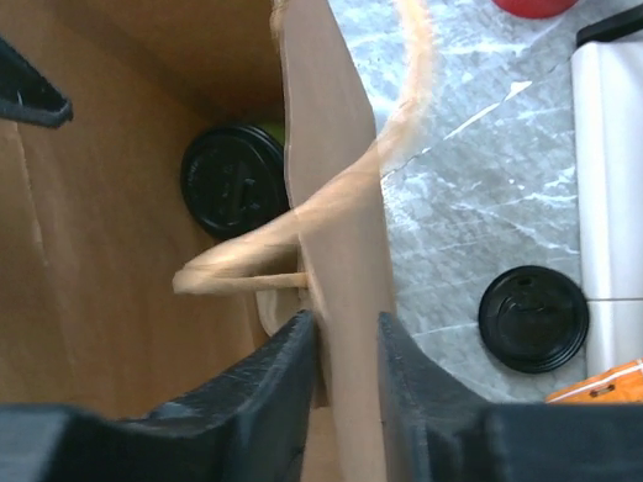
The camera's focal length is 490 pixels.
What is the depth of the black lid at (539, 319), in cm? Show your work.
Actual span ≈ 9.0 cm
Opposite edges: (479, 319), (588, 319)
Apparent span = 588 - 479 = 109 px
Distance = focal length · actual span / apparent span = 490 · 9.0 / 109 = 40.5 cm
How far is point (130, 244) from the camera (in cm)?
21.7
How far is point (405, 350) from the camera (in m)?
0.108
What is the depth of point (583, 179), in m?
0.435
